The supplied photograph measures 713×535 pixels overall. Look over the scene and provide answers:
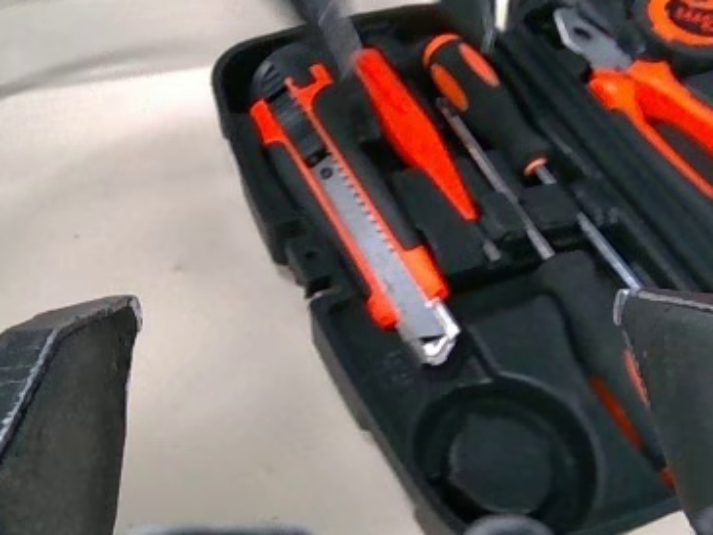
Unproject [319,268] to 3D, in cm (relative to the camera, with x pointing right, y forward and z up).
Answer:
(-1.3, 27.6, -0.1)

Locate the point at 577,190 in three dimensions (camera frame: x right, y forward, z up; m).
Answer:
(0.088, 0.313, 0.031)

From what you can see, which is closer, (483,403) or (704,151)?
(483,403)

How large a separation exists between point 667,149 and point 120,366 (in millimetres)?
289

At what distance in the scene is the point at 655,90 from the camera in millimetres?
351

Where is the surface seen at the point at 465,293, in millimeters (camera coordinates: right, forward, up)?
(40, 283, -10)

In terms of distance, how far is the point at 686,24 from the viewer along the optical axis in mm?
380

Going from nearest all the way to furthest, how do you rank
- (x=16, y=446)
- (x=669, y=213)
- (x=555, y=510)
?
(x=16, y=446)
(x=555, y=510)
(x=669, y=213)

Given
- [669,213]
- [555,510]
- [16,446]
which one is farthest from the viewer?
[669,213]

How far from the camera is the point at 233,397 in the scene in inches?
10.23

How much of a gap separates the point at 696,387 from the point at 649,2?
0.35 meters

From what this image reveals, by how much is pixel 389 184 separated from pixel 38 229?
0.14 meters

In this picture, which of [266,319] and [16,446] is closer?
[16,446]

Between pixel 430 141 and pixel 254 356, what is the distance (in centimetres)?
11.9

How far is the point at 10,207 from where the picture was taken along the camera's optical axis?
11.81 inches

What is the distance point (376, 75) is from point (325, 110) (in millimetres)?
35

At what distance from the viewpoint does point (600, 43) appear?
0.37 metres

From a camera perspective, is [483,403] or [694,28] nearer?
[483,403]

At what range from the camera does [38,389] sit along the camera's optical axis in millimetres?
67

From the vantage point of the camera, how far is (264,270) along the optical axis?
296 mm

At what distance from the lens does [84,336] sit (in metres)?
0.08

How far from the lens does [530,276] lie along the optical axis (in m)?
0.29

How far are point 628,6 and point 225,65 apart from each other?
0.20m
